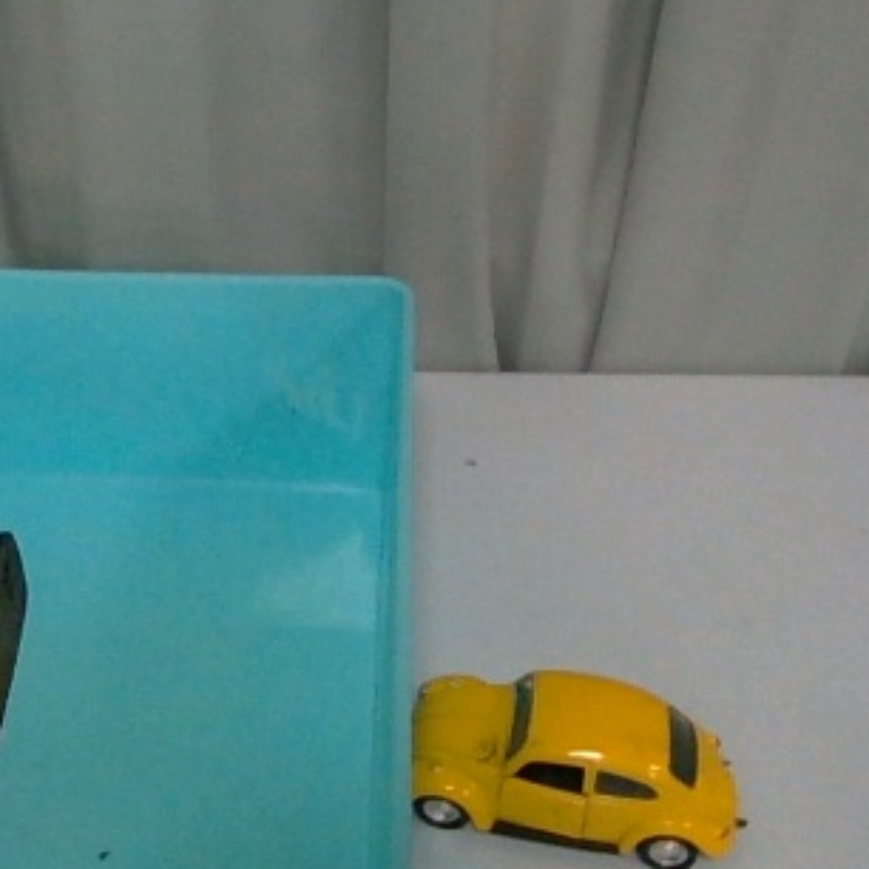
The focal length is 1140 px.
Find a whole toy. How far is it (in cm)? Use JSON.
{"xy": [572, 759], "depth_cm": 33.4}
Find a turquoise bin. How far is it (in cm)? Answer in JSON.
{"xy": [186, 441], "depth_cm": 48.2}
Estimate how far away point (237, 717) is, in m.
0.390
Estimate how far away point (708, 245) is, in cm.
52.4
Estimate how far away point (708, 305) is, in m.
0.546
